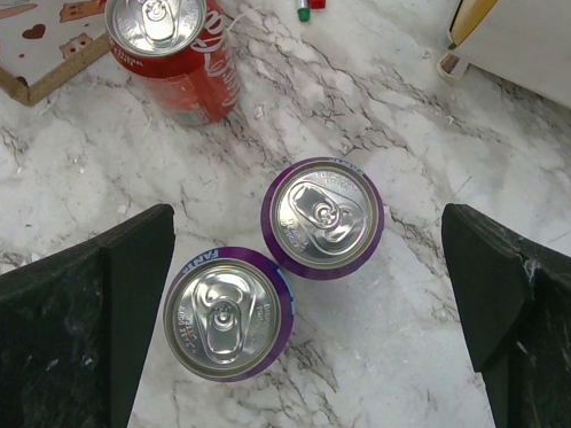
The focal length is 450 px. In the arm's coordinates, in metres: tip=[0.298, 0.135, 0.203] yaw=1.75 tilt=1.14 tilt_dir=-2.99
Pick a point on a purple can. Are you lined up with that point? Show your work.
Purple can: at (322, 218)
Going straight down, the gripper lands at: (303, 233)
Gap right in the image ≈ 0.010 m
Gap up in the image ≈ 0.007 m
Image right, in the arm's axes = (cos(yaw), sin(yaw)) = (cos(1.75), sin(1.75)) = (-0.178, 0.984)
Image up, in the arm's axes = (-sin(yaw), cos(yaw)) = (-0.984, -0.178)
Move = gap right × image right + gap up × image up = 0.010 × (-0.178, 0.984) + 0.007 × (-0.984, -0.178) = (-0.009, 0.009) m
Goal = tip + move = (0.298, 0.135) + (-0.009, 0.009) = (0.289, 0.144) m
Length of the move = √((-0.009)² + 0.009²) = 0.013 m
Lined up (within 0.02 m)? 0.013 < 0.02, so yes
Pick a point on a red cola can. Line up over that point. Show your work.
Red cola can: at (167, 31)
Going straight down, the gripper lands at: (303, 233)
Gap right in the image ≈ -0.073 m
Gap up in the image ≈ 0.107 m
Image right, in the arm's axes = (cos(yaw), sin(yaw)) = (cos(1.75), sin(1.75)) = (-0.178, 0.984)
Image up, in the arm's axes = (-sin(yaw), cos(yaw)) = (-0.984, -0.178)
Move = gap right × image right + gap up × image up = -0.073 × (-0.178, 0.984) + 0.107 × (-0.984, -0.178) = (-0.092, -0.091) m
Goal = tip + move = (0.298, 0.135) + (-0.092, -0.091) = (0.206, 0.044) m
Length of the move = √((-0.092)² + (-0.091)²) = 0.129 m
Lined up before the move (within 0.02 m)? 0.129 ≥ 0.02, so no
